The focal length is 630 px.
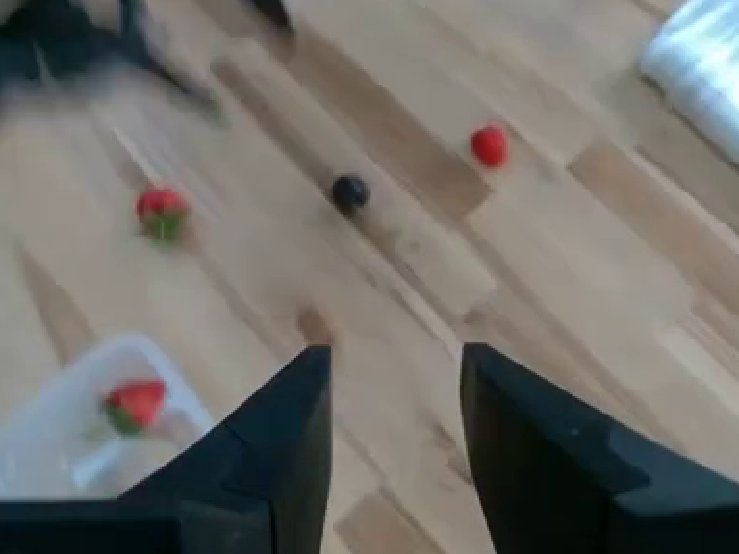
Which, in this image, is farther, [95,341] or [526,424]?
[95,341]

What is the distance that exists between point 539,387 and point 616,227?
0.355 metres

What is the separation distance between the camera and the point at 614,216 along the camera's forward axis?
1.362 feet

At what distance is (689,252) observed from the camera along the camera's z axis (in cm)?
40.3

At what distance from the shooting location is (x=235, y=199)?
44.9cm

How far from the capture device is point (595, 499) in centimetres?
6.3

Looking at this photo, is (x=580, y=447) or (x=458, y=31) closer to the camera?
(x=580, y=447)

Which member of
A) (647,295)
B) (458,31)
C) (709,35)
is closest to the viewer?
(647,295)

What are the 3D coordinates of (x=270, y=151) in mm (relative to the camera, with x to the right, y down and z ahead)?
(-73, -93, 459)

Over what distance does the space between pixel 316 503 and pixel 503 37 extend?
1.473 ft

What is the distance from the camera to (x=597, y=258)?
40.8cm

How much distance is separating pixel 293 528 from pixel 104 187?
45.0 cm

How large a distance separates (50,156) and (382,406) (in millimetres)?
323

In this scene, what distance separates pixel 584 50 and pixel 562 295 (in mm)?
187

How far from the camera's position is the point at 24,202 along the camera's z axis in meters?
0.468

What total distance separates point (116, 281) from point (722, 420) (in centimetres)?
39.9

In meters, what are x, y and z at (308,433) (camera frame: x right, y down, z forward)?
(-0.007, 0.019, 0.074)

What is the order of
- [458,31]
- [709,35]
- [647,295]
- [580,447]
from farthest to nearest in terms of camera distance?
[458,31]
[709,35]
[647,295]
[580,447]

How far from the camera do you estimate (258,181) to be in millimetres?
452

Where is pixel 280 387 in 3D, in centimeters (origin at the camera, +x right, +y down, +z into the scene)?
(-1.2, 1.5, 8.7)

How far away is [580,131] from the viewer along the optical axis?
43.6 cm

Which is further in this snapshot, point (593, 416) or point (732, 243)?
point (732, 243)

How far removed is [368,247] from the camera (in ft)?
1.399
